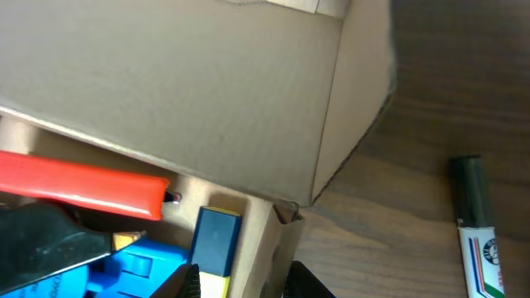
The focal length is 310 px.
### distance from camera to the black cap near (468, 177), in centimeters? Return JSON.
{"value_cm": 16.4}

